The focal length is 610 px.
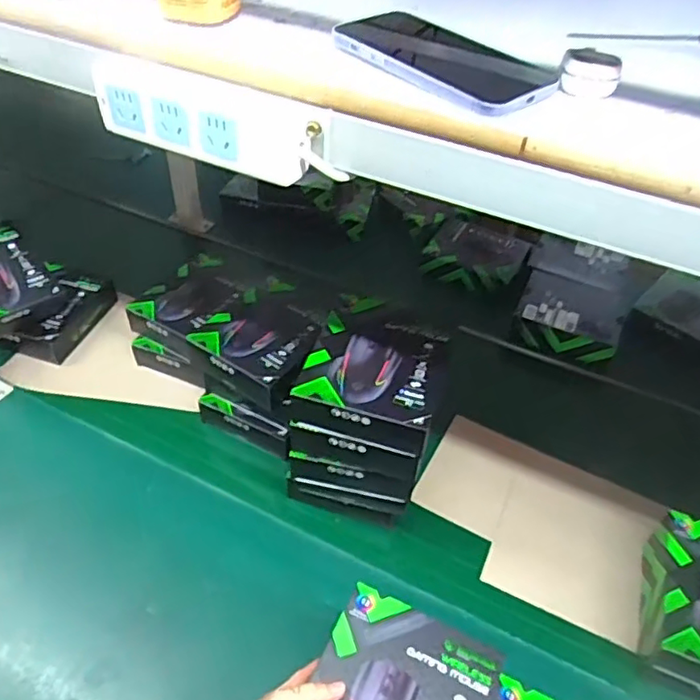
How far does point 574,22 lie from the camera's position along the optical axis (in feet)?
2.77

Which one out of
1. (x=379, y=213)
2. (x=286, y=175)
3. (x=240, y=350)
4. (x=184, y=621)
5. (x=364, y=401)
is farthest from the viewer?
(x=379, y=213)

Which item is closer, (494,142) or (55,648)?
(494,142)

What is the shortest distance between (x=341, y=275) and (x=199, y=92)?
2.880 ft

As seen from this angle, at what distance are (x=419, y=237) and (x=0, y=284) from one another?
762 millimetres

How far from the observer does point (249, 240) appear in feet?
4.34

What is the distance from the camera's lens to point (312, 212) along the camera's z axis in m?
1.26

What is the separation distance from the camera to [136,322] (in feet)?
3.27

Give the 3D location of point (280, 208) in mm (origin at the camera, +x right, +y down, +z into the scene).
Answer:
(-145, -294, 1275)

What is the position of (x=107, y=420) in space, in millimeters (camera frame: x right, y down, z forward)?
(-381, 111, 962)

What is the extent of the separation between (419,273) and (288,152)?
865 mm

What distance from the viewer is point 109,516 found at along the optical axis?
824 millimetres

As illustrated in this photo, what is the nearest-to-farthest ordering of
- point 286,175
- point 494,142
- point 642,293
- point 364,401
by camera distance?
point 494,142, point 286,175, point 364,401, point 642,293

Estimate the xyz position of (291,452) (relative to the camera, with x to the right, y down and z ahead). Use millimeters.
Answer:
(-72, 126, 754)

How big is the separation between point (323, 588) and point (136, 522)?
0.27 metres

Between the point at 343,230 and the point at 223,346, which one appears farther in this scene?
the point at 343,230

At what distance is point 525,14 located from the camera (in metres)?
0.91

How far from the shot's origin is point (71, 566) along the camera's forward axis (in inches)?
30.65

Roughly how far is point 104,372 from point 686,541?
0.89 m

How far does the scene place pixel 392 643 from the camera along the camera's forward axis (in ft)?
1.91

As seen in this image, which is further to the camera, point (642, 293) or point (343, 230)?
point (343, 230)

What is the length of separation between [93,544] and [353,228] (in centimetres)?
77.5

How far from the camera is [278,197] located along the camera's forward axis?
4.144 feet
